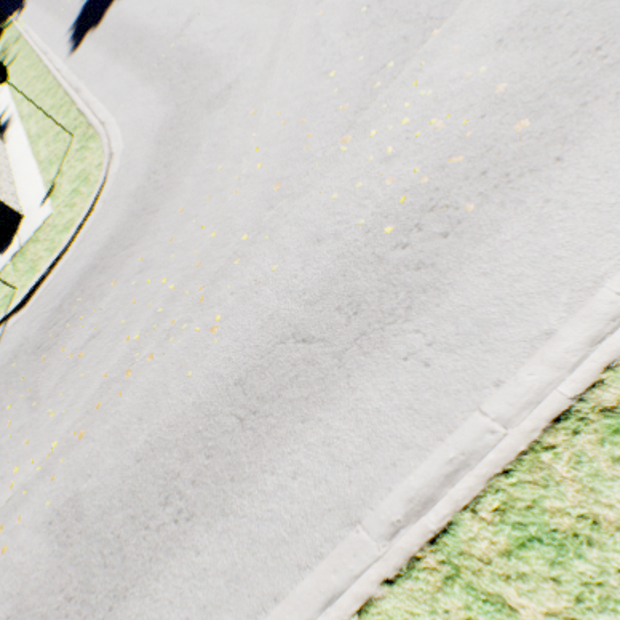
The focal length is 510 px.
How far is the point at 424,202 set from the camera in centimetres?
553

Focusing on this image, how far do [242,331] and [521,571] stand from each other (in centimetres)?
387

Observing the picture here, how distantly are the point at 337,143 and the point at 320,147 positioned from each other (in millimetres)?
284

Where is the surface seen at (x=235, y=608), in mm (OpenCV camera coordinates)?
(-662, 2651, 4352)

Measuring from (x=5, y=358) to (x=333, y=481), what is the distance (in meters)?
7.87

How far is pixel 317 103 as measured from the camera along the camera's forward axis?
25.2 feet

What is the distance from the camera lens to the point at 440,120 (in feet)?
19.7

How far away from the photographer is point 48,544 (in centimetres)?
617

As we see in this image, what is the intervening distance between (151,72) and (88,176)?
3.27 m

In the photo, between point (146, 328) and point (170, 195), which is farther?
point (170, 195)

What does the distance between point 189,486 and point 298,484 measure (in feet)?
4.65

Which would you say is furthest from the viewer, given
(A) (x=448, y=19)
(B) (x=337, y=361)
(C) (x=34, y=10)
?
(C) (x=34, y=10)

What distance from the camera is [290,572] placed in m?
4.24

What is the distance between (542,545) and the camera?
3275 millimetres

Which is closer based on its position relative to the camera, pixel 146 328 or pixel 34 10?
pixel 146 328

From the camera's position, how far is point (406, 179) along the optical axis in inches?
230

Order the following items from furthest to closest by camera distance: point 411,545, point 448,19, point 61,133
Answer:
point 61,133, point 448,19, point 411,545

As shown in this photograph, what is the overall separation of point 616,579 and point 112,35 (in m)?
18.9

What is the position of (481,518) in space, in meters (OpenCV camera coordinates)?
(1.21, 1.48, 3.55)

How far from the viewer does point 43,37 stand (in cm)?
2395

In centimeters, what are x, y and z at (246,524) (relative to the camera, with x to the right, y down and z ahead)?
(-60, 205, 472)

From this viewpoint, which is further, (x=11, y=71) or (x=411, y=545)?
(x=11, y=71)

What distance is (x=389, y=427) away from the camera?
14.5ft
